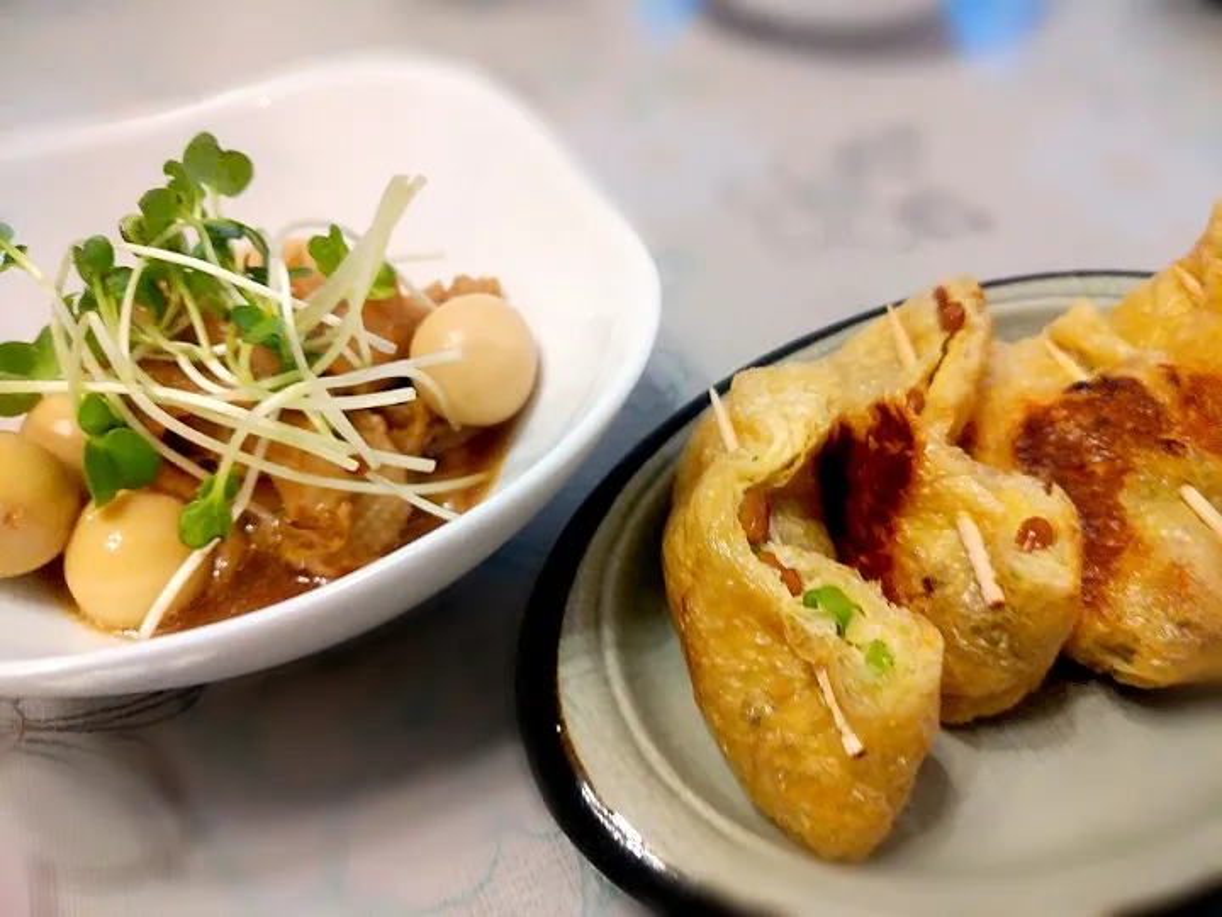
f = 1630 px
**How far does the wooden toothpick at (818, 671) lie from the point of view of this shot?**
Approximately 0.235 m.

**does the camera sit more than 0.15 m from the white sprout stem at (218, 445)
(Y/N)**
Y.

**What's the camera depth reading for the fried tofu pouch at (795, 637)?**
Approximately 0.236 m.

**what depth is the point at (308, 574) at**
Approximately 0.269 m.

